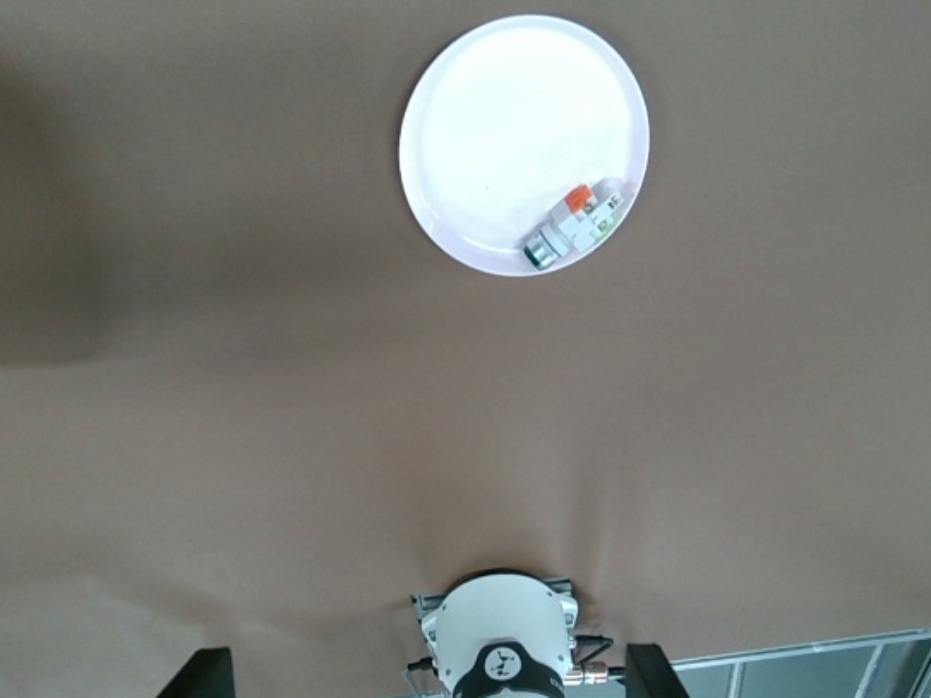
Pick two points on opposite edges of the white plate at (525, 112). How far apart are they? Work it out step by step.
Actual size: about 18.3 cm
Edges: (413, 210), (630, 71)
Size in the image = sqrt((630 - 413)^2 + (210 - 71)^2) = 258 px
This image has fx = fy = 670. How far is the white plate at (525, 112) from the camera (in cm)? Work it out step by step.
Distance = focal length * actual size / size in the image = 670 * 18.3 / 258 = 47.5 cm
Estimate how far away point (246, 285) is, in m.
0.549
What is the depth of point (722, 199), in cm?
53.1
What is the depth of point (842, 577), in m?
0.814
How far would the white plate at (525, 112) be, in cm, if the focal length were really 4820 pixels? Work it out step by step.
Distance = focal length * actual size / size in the image = 4820 * 18.3 / 258 = 341.9 cm
